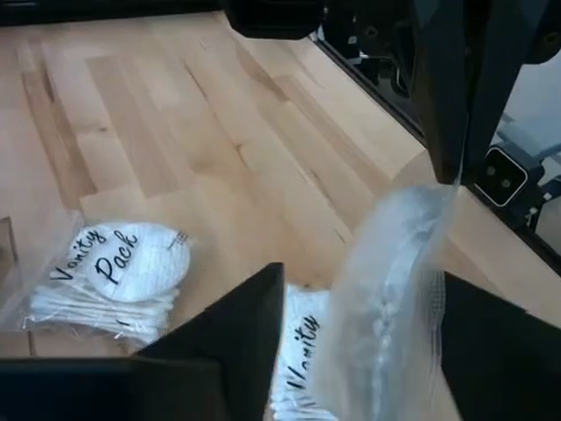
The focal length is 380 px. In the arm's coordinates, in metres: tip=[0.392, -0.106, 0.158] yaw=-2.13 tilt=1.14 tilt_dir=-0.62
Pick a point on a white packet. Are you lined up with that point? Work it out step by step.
White packet: at (376, 374)
Where the gripper would land if lowered straight down: (352, 282)
Gap right in the picture: about 0.006 m
Gap up in the picture: about -0.023 m
Picture right, in the arm's axes = (cos(yaw), sin(yaw)) = (cos(-2.13), sin(-2.13)) = (-0.531, -0.848)
Picture up, in the arm's axes = (-sin(yaw), cos(yaw)) = (0.848, -0.531)
Move = gap right * picture right + gap up * picture up = 0.006 * (-0.531, -0.848) + (-0.023) * (0.848, -0.531) = (-0.023, 0.007) m
Target = tip + move = (0.392, -0.106) + (-0.023, 0.007) = (0.369, -0.099) m
Distance to move = sqrt((-0.023)^2 + 0.007^2) = 0.024 m
Lined up (within 0.02 m)? 0.024 >= 0.02, so no
